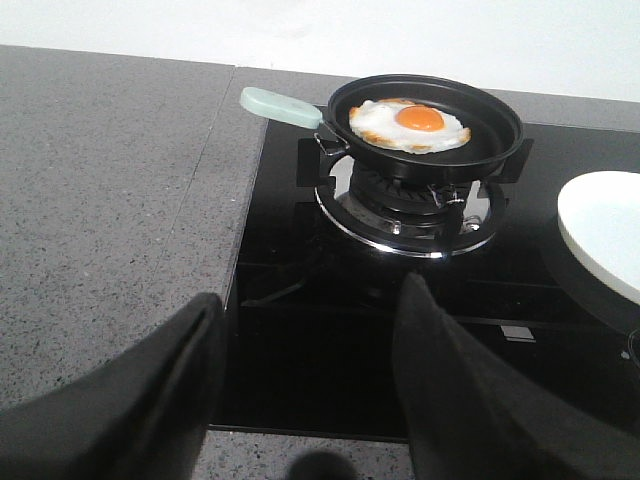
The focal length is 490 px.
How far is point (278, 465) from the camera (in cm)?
27.5
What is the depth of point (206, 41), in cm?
65.2
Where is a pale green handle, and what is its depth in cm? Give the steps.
Position in the image: (267, 104)
Edge pixels: (240, 96), (322, 119)
Size in pixels = √((322 - 240)² + (119 - 96)²) = 85 px
True size ≈ 6.3 cm
Distance = focal length × true size / size in pixels = 490 × 6.3 / 85 = 36.3 cm
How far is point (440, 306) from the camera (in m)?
0.365
